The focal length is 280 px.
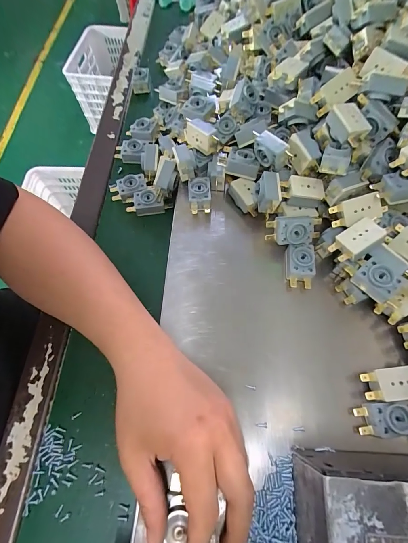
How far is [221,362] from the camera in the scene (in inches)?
10.69

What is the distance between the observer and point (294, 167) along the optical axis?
31.6cm

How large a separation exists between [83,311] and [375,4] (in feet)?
1.461

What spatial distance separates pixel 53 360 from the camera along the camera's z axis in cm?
30.0

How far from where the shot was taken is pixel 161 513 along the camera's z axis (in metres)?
0.194

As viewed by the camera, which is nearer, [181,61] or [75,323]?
[75,323]

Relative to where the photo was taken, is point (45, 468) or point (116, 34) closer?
point (45, 468)

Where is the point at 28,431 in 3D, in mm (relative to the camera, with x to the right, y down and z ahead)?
(-168, 154, 274)

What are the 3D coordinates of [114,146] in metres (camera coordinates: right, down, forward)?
(-0.131, -0.182, 0.416)

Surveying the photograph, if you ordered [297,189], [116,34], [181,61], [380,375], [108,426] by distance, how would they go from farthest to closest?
[116,34], [181,61], [297,189], [108,426], [380,375]

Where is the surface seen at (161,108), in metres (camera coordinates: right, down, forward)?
(-0.063, -0.242, 0.423)

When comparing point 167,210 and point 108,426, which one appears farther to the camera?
point 167,210

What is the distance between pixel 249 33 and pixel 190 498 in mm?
530

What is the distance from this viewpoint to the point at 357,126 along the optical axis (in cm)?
27.7

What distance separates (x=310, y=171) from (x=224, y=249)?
0.444 feet

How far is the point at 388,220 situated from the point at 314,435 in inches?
8.84

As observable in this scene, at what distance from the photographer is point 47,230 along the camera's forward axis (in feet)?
0.953

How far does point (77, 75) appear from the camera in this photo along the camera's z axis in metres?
1.274

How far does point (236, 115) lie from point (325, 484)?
35.7 cm

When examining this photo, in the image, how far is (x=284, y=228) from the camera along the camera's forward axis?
0.299 m

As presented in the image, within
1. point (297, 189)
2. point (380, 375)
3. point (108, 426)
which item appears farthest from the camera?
point (297, 189)

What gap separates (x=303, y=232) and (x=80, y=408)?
0.947 ft

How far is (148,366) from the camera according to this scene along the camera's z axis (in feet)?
0.749
